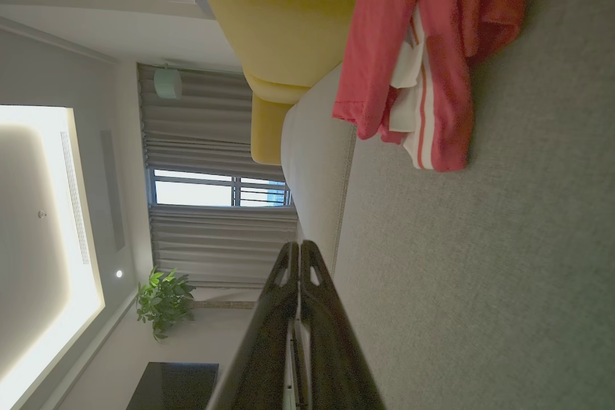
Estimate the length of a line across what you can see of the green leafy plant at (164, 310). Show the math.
Actual size ≈ 72.7 cm
Edges: (164, 338), (166, 276)
Size in pixels = √((166 − 164)² + (338 − 276)²) = 62 px
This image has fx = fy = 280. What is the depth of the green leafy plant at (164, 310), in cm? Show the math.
Distance = focal length × actual size / size in pixels = 280 × 72.7 / 62 = 328.3 cm
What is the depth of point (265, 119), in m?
2.632
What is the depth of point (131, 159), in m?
3.468
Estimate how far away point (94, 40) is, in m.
2.141
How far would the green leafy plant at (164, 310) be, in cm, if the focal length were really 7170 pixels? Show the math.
Distance = focal length × actual size / size in pixels = 7170 × 72.7 / 62 = 8407.4 cm
